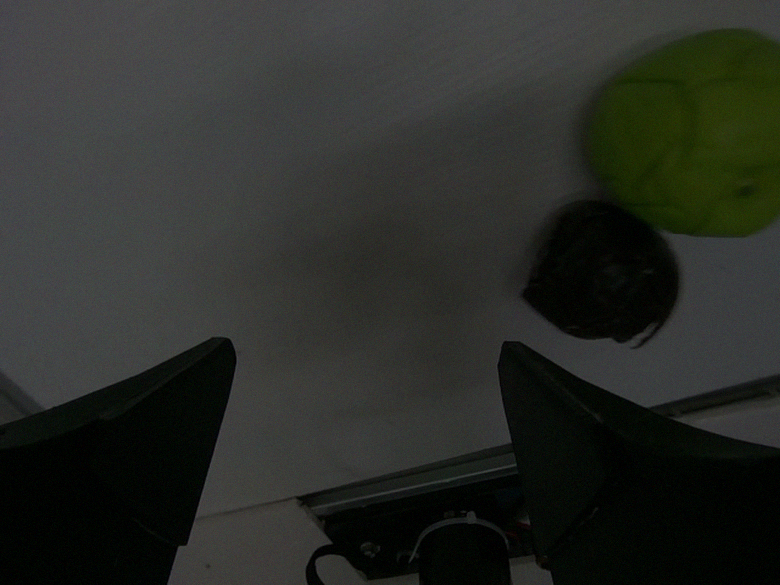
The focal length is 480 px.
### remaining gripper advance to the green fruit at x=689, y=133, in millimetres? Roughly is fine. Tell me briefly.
55 mm forward.

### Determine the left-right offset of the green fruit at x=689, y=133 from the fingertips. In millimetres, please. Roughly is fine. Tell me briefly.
103 mm to the right, more or less.

